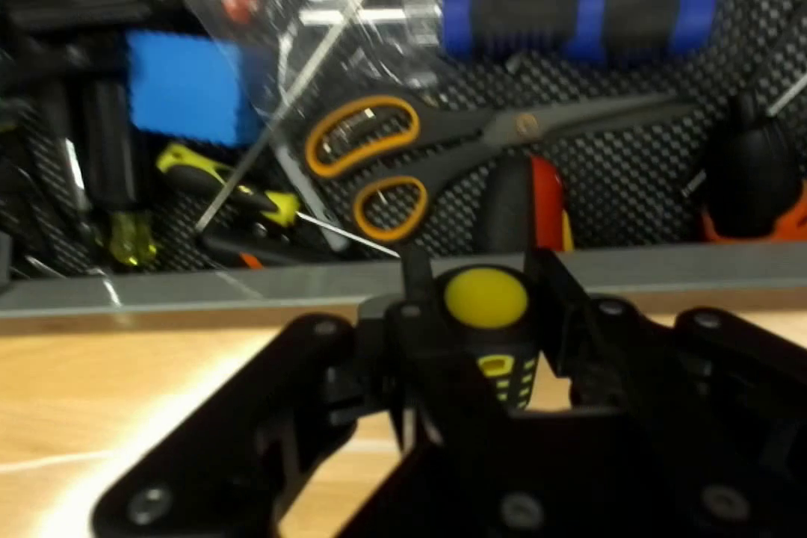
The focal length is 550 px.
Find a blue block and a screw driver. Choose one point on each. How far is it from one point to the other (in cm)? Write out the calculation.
Blue block: pixel (183, 87), depth ~ 30.0 cm
Screw driver: pixel (488, 318), depth ~ 14.1 cm
Difference across the image ~ 18.2 cm
Depth difference = 30.0 - 14.1 = 15.9 cm
Total distance = sqrt(difference across the image**2 + depth difference**2) = sqrt(18.2**2 + 15.9**2) = 24.2 cm
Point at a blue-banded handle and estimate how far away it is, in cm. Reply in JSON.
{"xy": [580, 30], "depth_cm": 26.9}
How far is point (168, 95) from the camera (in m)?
0.303
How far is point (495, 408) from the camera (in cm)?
8.6
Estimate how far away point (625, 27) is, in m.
0.265
